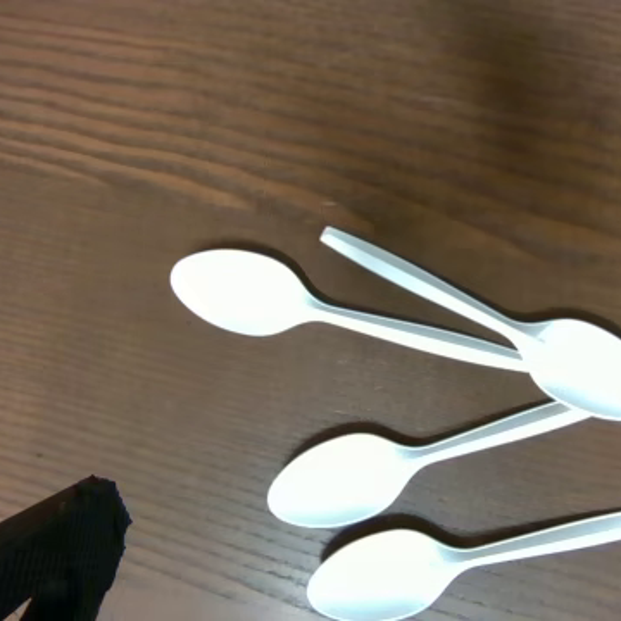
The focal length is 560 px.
Query: From the wrist camera's point of view, how high or low is the white plastic spoon seen at column 380, row 580 relative to the gripper's aim? Use inches.
Result: 5.6 inches down
Query: How much further along its pointing direction must the tool tip go to reach the level of the white plastic spoon seen at column 380, row 580? Use inches.
Result: 3.9 inches
